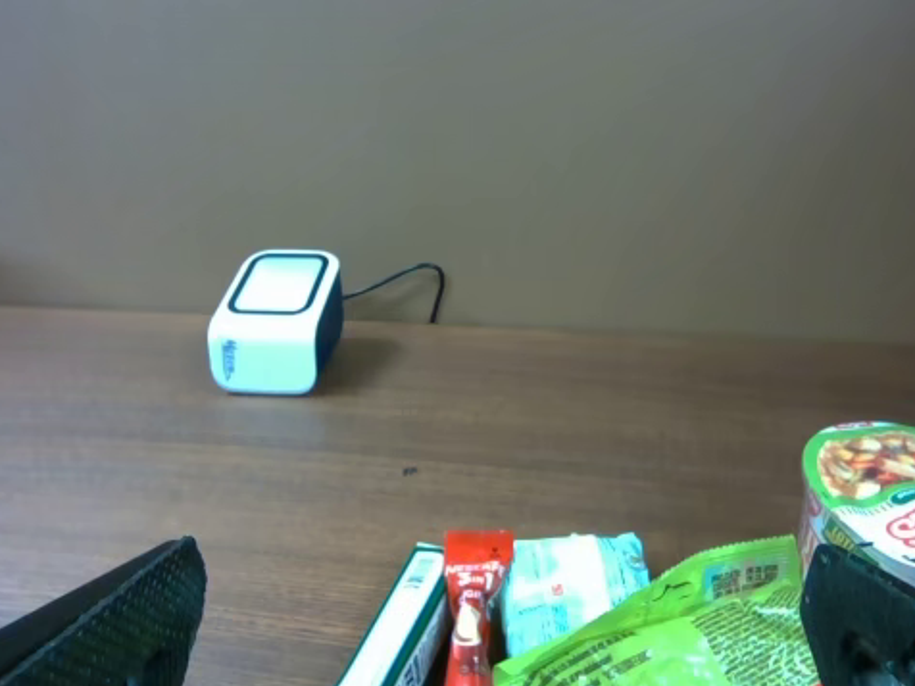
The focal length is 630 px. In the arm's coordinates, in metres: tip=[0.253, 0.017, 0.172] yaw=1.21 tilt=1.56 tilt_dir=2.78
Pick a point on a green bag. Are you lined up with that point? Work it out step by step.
Green bag: at (702, 625)
Going straight down, the gripper lands: below the image
Error right in the image: about 0.076 m
Error up in the image: about 0.096 m
Image right, in the arm's axes = (cos(yaw), sin(yaw)) = (cos(1.21), sin(1.21)) = (0.353, 0.936)
Image up, in the arm's axes = (-sin(yaw), cos(yaw)) = (-0.936, 0.353)
Move = error right * image right + error up * image up = 0.076 * (0.353, 0.936) + 0.096 * (-0.936, 0.353) = (-0.063, 0.105) m
Goal = tip + move = (0.253, 0.017) + (-0.063, 0.105) = (0.190, 0.122) m
Distance to move = sqrt((-0.063)^2 + 0.105^2) = 0.122 m
Lined up (within 0.02 m)? 0.122 >= 0.02, so no
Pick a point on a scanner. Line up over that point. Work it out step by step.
Scanner: at (275, 321)
Going straight down, the gripper lands: below the image
Error right in the image: about -0.182 m
Error up in the image: about 0.383 m
Image right, in the arm's axes = (cos(yaw), sin(yaw)) = (cos(1.21), sin(1.21)) = (0.353, 0.936)
Image up, in the arm's axes = (-sin(yaw), cos(yaw)) = (-0.936, 0.353)
Move = error right * image right + error up * image up = -0.182 * (0.353, 0.936) + 0.383 * (-0.936, 0.353) = (-0.423, -0.035) m
Goal = tip + move = (0.253, 0.017) + (-0.423, -0.035) = (-0.170, -0.018) m
Distance to move = sqrt((-0.423)^2 + (-0.035)^2) = 0.424 m
Lined up already (within 0.02 m)? 0.424 >= 0.02, so no
